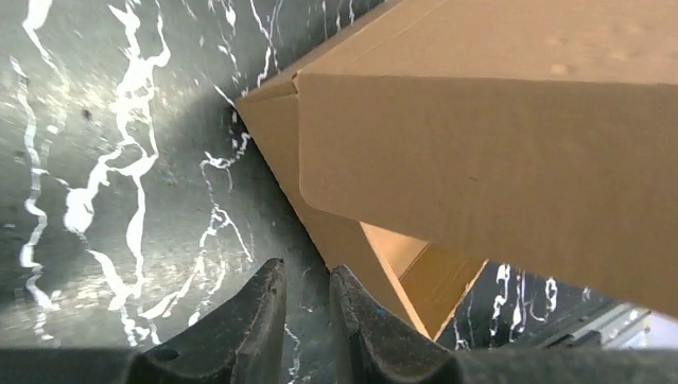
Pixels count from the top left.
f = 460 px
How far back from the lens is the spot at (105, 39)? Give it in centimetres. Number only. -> 21.3
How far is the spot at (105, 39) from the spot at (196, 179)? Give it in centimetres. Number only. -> 8.0
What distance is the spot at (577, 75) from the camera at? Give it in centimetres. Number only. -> 12.6
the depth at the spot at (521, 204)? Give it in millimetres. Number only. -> 144
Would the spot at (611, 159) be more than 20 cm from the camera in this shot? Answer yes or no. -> No
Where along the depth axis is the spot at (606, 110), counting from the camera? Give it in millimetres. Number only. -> 120
